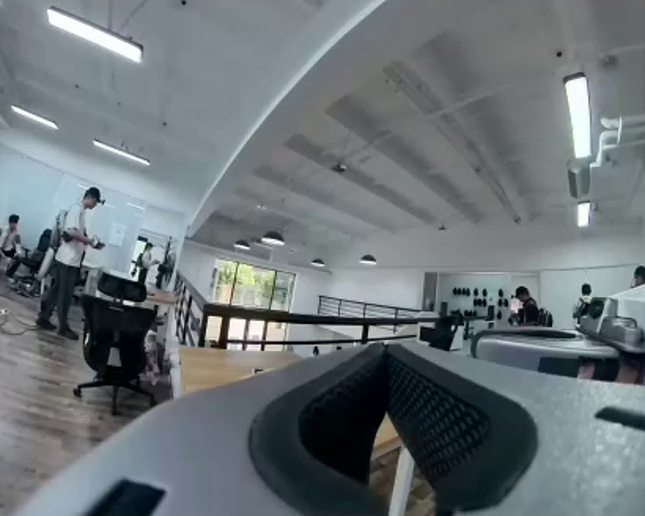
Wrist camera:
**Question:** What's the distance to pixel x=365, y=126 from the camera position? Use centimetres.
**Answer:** 306.5 centimetres

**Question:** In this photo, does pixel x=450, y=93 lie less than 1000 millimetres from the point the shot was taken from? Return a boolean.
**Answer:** false

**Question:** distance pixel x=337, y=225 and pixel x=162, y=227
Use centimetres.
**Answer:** 478.3 centimetres

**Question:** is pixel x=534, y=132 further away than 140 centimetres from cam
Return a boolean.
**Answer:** true

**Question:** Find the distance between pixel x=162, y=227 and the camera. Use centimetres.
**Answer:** 521.1 centimetres

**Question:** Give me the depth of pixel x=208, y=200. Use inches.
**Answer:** 128.0 inches

